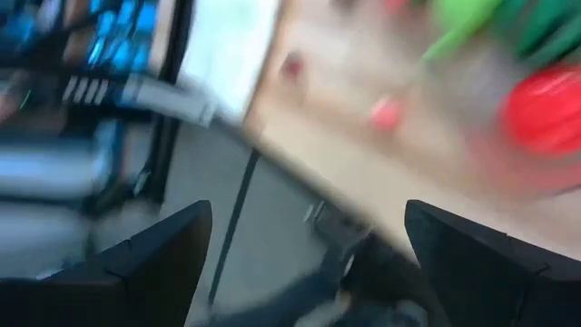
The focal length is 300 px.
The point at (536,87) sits 18 centimetres from the camera.
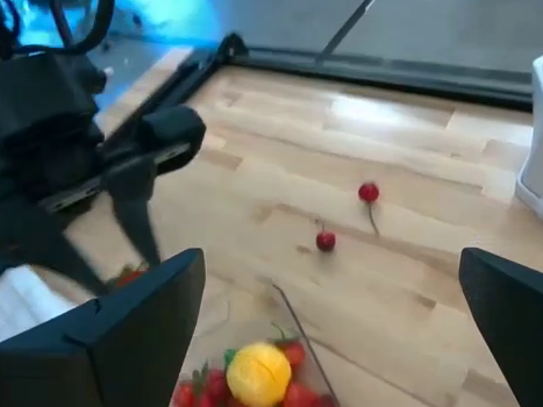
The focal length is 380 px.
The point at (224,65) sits 74 centimetres from the camera.
